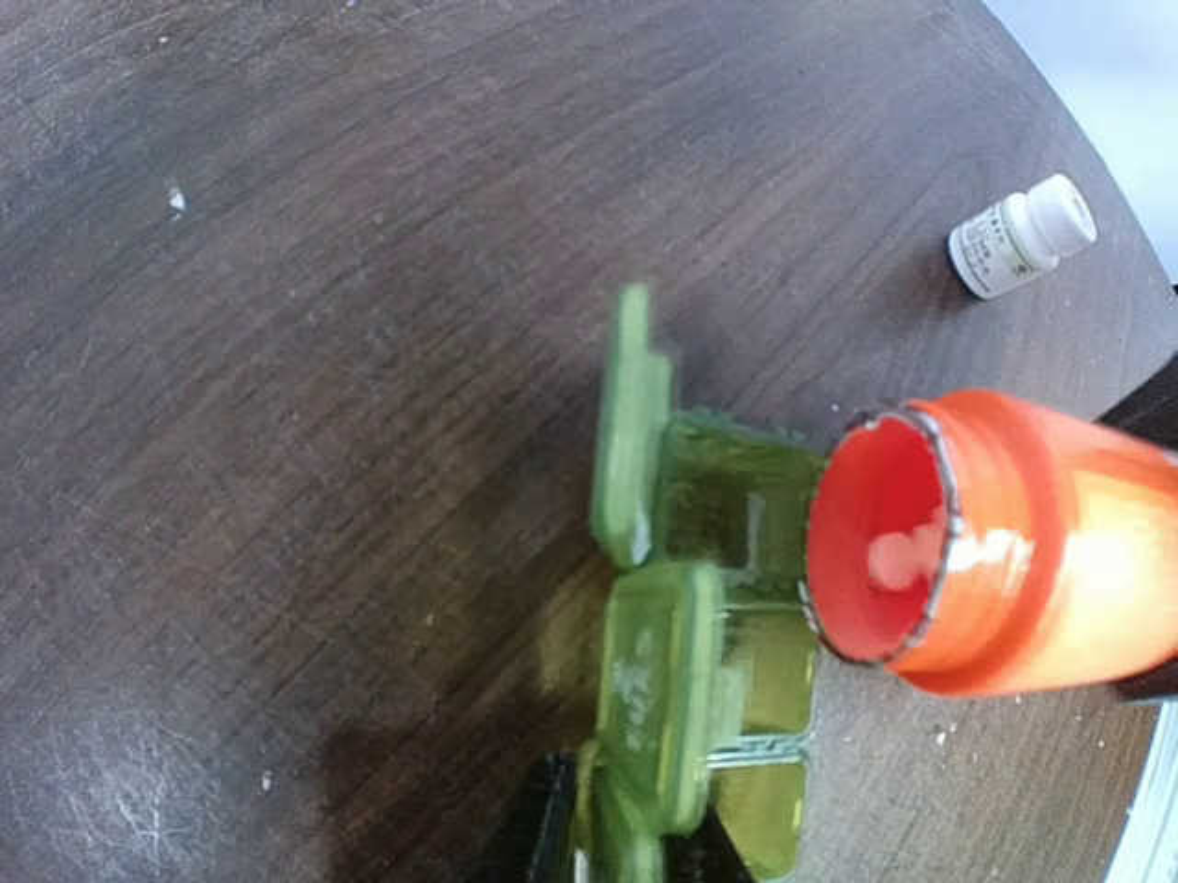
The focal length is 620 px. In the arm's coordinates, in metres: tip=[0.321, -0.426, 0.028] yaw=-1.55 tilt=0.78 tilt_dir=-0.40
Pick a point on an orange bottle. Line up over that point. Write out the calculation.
Orange bottle: at (991, 541)
Going straight down, the gripper lands at: (577, 761)
Gap right in the picture ≈ 0.036 m
Gap up in the picture ≈ 0.035 m
Picture right, in the arm's axes = (cos(yaw), sin(yaw)) = (cos(-1.55), sin(-1.55)) = (0.021, -1.000)
Picture up, in the arm's axes = (-sin(yaw), cos(yaw)) = (1.000, 0.021)
Move = gap right × picture right + gap up × picture up = 0.036 × (0.021, -1.000) + 0.035 × (1.000, 0.021) = (0.036, -0.035) m
Goal = tip + move = (0.321, -0.426) + (0.036, -0.035) = (0.357, -0.461) m
Distance to move = √(0.036² + (-0.035)²) = 0.050 m
Lined up before moving (within 0.02 m)? 0.050 ≥ 0.02, so no
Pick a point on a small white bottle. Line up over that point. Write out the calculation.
Small white bottle: at (1027, 230)
Going straight down, the gripper lands at: (577, 761)
Gap right in the picture ≈ 0.138 m
Gap up in the picture ≈ 0.143 m
Picture right, in the arm's axes = (cos(yaw), sin(yaw)) = (cos(-1.55), sin(-1.55)) = (0.021, -1.000)
Picture up, in the arm's axes = (-sin(yaw), cos(yaw)) = (1.000, 0.021)
Move = gap right × picture right + gap up × picture up = 0.138 × (0.021, -1.000) + 0.143 × (1.000, 0.021) = (0.146, -0.135) m
Goal = tip + move = (0.321, -0.426) + (0.146, -0.135) = (0.467, -0.561) m
Distance to move = √(0.146² + (-0.135)²) = 0.199 m
Lined up before moving (within 0.02 m)? 0.199 ≥ 0.02, so no
